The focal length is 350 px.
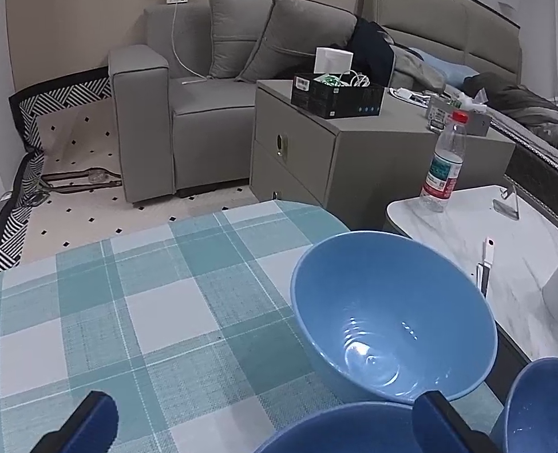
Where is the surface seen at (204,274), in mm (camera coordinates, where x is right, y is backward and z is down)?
(-81, -370, 51)

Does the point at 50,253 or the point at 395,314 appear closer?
the point at 395,314

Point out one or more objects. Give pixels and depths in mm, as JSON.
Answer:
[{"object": "checked tablecloth", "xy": [67, 334], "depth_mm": 285}, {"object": "grey cabinet", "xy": [359, 152], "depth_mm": 705}]

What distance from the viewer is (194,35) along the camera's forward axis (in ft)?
4.86

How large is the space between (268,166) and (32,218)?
957mm

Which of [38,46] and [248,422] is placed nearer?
[248,422]

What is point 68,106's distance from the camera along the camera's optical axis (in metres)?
1.52

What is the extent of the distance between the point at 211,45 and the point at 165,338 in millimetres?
1601

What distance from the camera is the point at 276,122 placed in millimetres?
899

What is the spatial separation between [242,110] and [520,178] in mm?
1190

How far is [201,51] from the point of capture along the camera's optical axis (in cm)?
153.7

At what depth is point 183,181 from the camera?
4.175 feet

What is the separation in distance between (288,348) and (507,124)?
1580mm

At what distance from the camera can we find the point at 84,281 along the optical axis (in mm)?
343

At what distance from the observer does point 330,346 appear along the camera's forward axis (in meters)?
0.28

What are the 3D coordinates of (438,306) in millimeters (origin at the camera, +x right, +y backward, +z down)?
(145, -290, 68)

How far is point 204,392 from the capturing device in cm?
25.9

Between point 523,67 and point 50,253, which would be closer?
point 50,253
